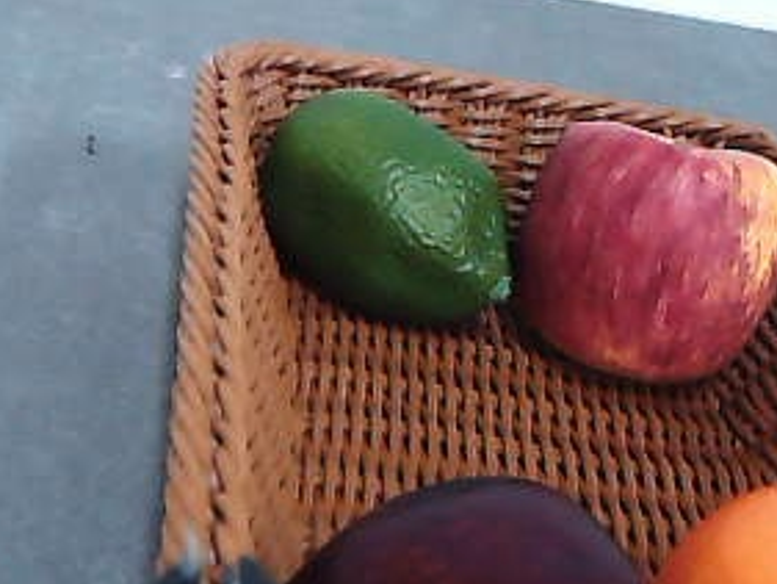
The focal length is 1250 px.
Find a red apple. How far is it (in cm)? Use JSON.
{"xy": [651, 236], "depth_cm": 33.1}
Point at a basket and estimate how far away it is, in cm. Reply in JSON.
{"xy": [313, 411], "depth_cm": 33.3}
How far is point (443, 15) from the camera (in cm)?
66.7
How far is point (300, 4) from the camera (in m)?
0.641
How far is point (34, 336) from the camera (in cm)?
35.8
